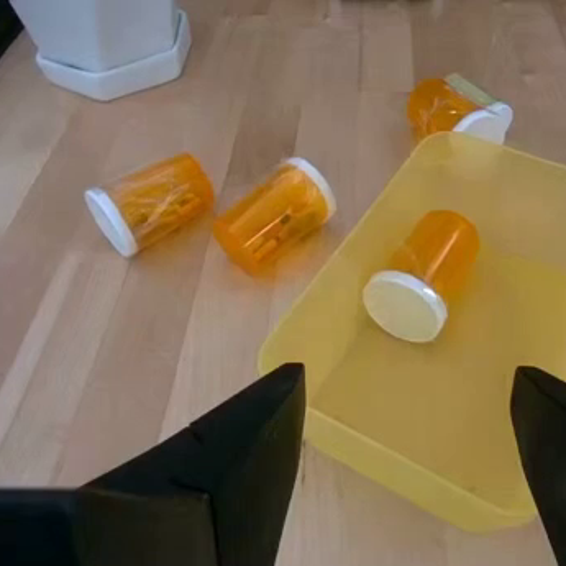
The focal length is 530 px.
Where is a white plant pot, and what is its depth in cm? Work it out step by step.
Position in the image: (112, 41)
Edge pixels: (38, 50), (187, 50)
Span in the image = 187 − 38 = 149 px
Physical span ≈ 11.8 cm
Depth = focal length × physical span / span in the image = 530 × 11.8 / 149 = 42.0 cm
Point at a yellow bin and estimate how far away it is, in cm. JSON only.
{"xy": [407, 401], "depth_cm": 27.7}
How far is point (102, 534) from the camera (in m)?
0.041
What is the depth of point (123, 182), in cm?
32.2
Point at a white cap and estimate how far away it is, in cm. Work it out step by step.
Position in the image: (407, 309)
Edge pixels: (365, 287), (441, 325)
Span in the image = √((441 − 365)² + (325 − 287)²) = 85 px
Physical span ≈ 4.5 cm
Depth = focal length × physical span / span in the image = 530 × 4.5 / 85 = 28.1 cm
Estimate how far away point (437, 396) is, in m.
0.279
